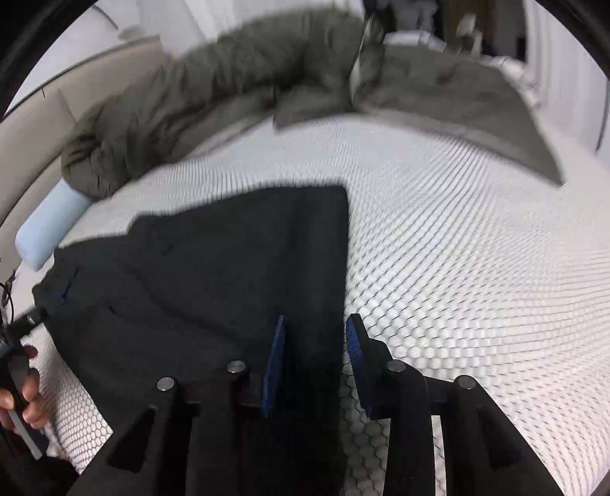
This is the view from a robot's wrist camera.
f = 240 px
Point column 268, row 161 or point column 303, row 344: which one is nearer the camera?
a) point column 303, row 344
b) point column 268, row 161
a) point column 303, row 344
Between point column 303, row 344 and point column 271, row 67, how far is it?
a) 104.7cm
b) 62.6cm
b) 62.6cm
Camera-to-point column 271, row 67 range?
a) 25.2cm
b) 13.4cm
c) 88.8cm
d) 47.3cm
d) 47.3cm
